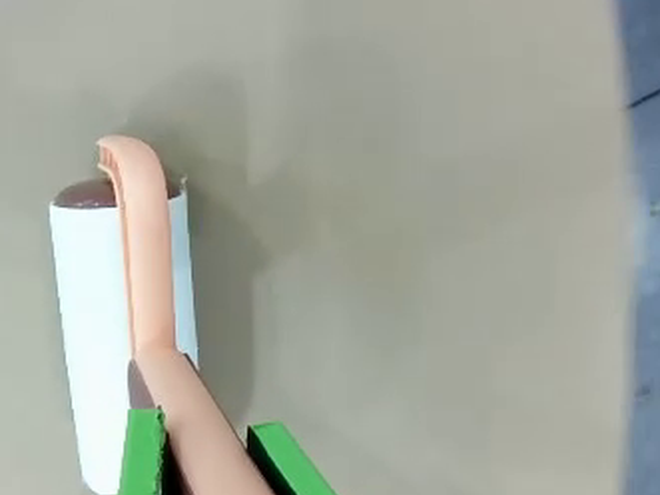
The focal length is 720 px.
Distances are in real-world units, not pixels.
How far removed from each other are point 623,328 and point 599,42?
0.10 metres

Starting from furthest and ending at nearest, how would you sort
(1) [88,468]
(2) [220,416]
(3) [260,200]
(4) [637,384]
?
(4) [637,384] → (3) [260,200] → (1) [88,468] → (2) [220,416]

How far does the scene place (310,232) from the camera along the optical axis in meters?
0.25

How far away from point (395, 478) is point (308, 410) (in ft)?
0.15

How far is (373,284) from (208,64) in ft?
0.31

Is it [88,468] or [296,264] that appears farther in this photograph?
[296,264]

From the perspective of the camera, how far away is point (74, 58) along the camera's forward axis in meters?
0.24

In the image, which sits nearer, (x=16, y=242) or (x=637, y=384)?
(x=16, y=242)

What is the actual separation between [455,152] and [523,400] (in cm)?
9.6

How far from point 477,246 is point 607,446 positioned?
0.10m

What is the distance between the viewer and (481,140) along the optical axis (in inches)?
9.45

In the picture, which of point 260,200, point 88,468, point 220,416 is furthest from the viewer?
point 260,200

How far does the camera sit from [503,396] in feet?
0.86

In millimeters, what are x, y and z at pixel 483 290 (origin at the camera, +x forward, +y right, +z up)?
(253, 55, -15)

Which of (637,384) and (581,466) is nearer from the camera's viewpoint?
(581,466)

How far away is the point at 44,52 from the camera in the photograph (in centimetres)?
23.9

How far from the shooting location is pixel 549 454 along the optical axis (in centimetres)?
26.7

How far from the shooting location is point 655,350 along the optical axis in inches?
44.53

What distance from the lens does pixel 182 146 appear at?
0.804ft

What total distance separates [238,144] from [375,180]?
0.159ft

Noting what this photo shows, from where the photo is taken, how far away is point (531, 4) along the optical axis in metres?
0.23

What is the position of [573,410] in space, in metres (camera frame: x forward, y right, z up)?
(0.262, 0.094, -0.061)

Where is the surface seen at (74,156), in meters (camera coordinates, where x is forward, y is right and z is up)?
(0.247, -0.091, 0.033)
